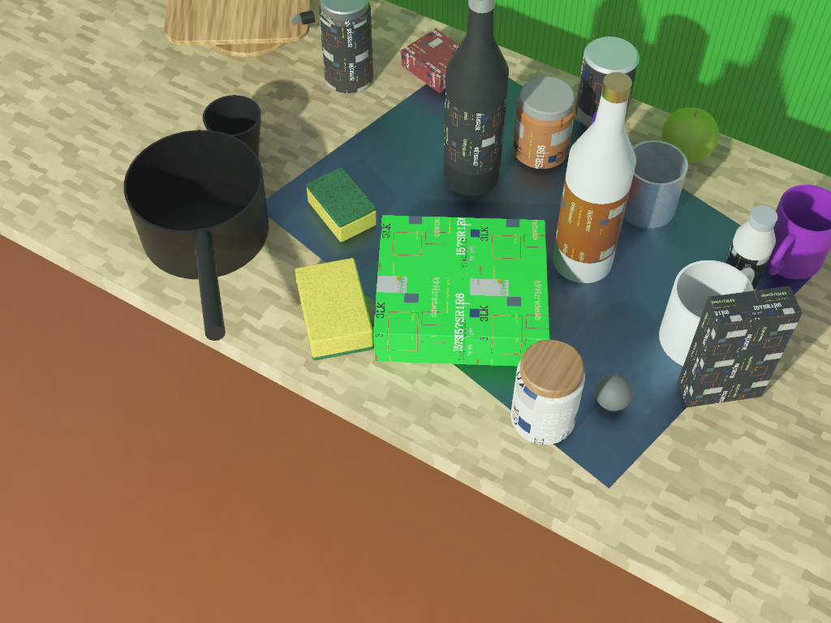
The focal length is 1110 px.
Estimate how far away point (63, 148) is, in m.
1.522
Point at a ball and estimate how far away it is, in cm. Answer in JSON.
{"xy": [613, 392], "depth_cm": 124.8}
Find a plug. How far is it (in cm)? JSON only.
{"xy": [303, 18], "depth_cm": 151.0}
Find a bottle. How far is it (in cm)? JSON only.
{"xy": [754, 242], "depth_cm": 129.0}
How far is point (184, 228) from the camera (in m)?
1.434
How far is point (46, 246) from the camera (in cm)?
142.2
